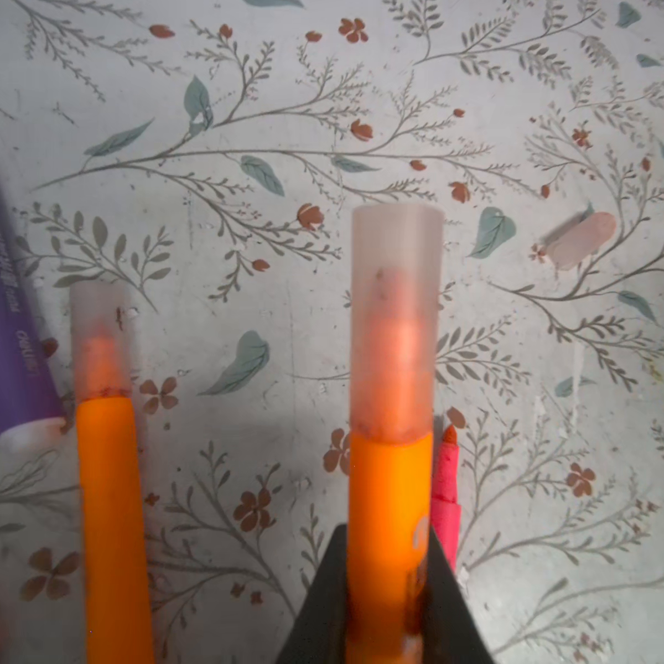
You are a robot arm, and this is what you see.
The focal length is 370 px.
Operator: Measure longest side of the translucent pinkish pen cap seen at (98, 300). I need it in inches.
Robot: That's around 1.5in.
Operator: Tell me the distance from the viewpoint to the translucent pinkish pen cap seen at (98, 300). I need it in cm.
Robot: The depth is 12.2cm.
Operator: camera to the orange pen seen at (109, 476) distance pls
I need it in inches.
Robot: The orange pen seen at (109, 476) sits about 4.3in away.
